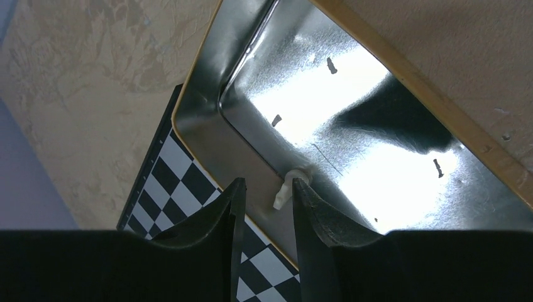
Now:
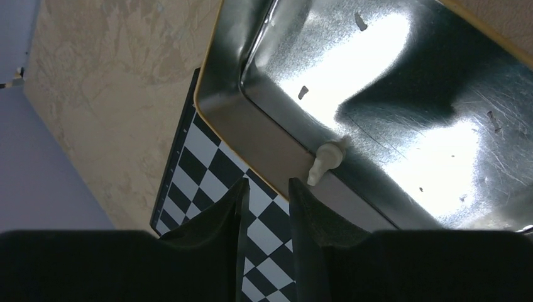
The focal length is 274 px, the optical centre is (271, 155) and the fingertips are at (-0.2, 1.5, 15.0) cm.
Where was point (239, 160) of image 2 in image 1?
[210, 178]
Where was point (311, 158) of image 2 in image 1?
[280, 182]
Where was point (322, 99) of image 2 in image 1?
[293, 128]
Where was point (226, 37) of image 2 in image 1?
[210, 61]
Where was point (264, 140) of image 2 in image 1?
[237, 161]
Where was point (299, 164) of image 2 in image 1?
[268, 186]
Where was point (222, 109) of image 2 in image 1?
[199, 128]
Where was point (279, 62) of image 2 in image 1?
[256, 90]
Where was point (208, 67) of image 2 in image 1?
[190, 85]
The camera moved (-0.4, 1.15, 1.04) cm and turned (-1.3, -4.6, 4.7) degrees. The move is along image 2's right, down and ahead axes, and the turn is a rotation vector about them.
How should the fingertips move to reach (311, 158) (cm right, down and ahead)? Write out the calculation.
Same point in image 1: (280, 182)
Lens distortion: small
Corrected for the turn = (280, 182) rotated by (1.3, 4.6, -4.7) degrees = (304, 174)
Disparity in y = 174 - 158 = 16 px
Pixels from centre = 174 - 155 = 19 px
Depth = (focal length · move down - pixels from centre · move ahead) / disparity = (274 · 1.15 - 19 · 1.04) / 16 = (315.1 - 19.76) / 16 = 295.34 / 16 = 18.5 cm
Right of the camera = (x - centre x) · depth / focal length = (311 - 271) · 18.5 / 274 = 2.7 cm
Down from the camera = (y - centre y) · depth / focal length = (158 - 155) · 18.5 / 274 = 0.2 cm
Offset = (right, down, depth) - fingertips = (2.7, 0.2, 18.5) - (-0.2, 1.5, 15.0) = (2.9, -1.3, 3.5) cm
If I closed now, would that point be between the fingertips? no
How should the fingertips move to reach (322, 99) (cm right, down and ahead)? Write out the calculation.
Same point in image 1: (293, 128)
Lens distortion: small
Corrected for the turn = (293, 128) rotated by (1.3, 4.6, -4.7) degrees = (313, 119)
Disparity in y = 119 - 99 = 20 px
Pixels from centre = 119 - 155 = -36 px
Depth = (focal length · move down - pixels from centre · move ahead) / disparity = (274 · 1.15 - (-36) · 1.04) / 20 = (315.1 - (-37.44)) / 20 = 352.54 / 20 = 17.6 cm
Right of the camera = (x - centre x) · depth / focal length = (322 - 271) · 17.6 / 274 = 3.3 cm
Down from the camera = (y - centre y) · depth / focal length = (99 - 155) · 17.6 / 274 = -3.6 cm
Offset = (right, down, depth) - fingertips = (3.3, -3.6, 17.6) - (-0.2, 1.5, 15.0) = (3.5, -5.1, 2.6) cm
If I closed now, would that point be between the fingertips? no
